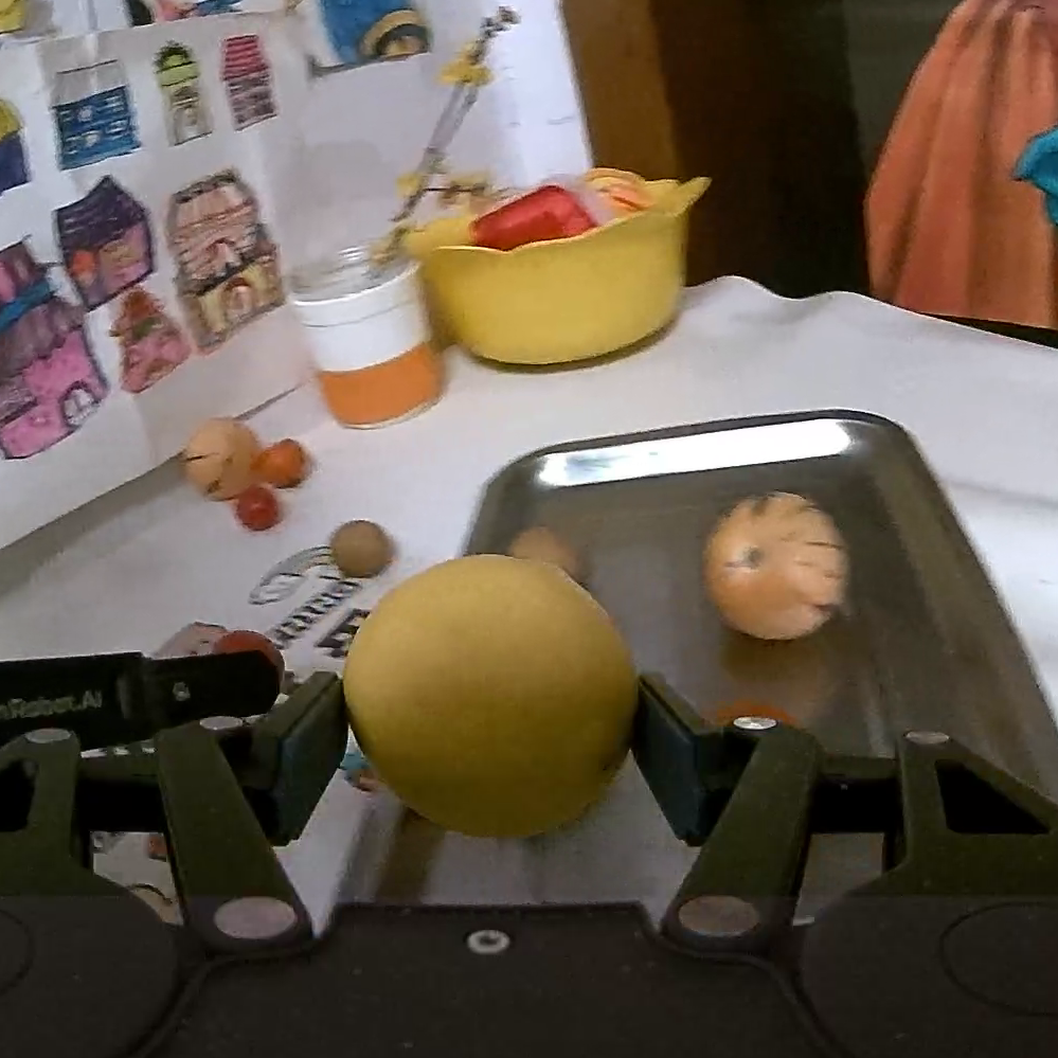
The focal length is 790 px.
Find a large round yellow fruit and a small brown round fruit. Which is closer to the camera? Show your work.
Large round yellow fruit: pixel (492, 694), depth ≈ 11.9 cm
Small brown round fruit: pixel (363, 549), depth ≈ 35.9 cm
Compare the depths: 11.9 < 35.9
Closer: large round yellow fruit
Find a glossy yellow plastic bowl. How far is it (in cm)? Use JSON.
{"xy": [565, 290], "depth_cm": 47.9}
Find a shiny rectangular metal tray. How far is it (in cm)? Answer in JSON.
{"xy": [936, 554], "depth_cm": 27.0}
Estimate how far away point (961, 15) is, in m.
0.533
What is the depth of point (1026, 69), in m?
0.523
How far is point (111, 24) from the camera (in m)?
0.368
